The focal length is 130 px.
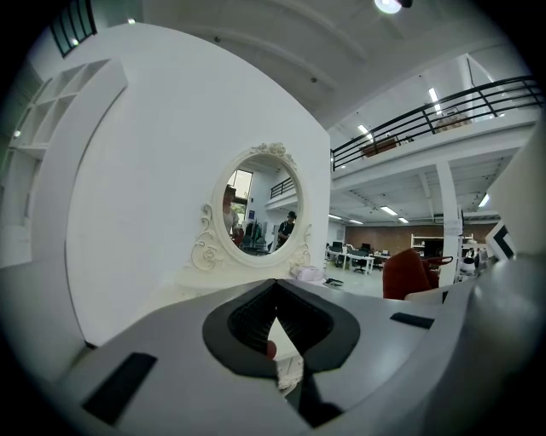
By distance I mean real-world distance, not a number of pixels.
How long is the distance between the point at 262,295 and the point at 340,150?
3.796 meters

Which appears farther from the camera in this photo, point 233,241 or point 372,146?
point 372,146

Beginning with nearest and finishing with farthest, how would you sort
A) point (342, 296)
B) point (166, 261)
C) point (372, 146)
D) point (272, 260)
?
point (342, 296) < point (166, 261) < point (272, 260) < point (372, 146)

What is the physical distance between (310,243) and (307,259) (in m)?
0.099

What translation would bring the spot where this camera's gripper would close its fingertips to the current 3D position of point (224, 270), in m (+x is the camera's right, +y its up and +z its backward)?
(-0.241, -0.202, -0.441)

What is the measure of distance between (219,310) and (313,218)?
80.2 cm

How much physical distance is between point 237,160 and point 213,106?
36.6 centimetres

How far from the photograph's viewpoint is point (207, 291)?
50.2cm

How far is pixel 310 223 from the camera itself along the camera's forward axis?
0.784 m

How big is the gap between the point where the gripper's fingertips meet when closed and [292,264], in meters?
0.648

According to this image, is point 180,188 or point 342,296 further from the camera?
point 180,188

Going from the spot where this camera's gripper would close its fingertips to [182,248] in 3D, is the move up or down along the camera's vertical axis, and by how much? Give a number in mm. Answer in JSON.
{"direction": "down", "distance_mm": 87}

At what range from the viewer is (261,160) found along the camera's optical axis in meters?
0.692

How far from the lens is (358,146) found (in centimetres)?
251.6

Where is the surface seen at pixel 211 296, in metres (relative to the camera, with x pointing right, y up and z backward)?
(-0.045, -0.057, -0.076)

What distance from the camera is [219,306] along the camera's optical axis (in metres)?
0.065

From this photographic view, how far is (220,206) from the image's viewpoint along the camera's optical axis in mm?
556

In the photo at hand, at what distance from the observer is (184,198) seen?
49.1 centimetres

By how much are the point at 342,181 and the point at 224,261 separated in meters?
3.070

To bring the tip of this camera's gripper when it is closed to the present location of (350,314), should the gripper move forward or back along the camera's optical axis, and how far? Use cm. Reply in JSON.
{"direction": "back", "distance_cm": 5.9}

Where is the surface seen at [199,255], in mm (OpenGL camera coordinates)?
(-331, -177, -505)

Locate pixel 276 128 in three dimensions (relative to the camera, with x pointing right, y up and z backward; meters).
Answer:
(0.013, 0.558, -0.725)

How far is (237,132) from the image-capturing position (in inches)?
23.77

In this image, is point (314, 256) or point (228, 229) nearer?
point (228, 229)

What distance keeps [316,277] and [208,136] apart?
3.000ft

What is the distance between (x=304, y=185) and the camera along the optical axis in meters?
0.772

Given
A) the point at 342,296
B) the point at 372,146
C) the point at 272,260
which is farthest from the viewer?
the point at 372,146
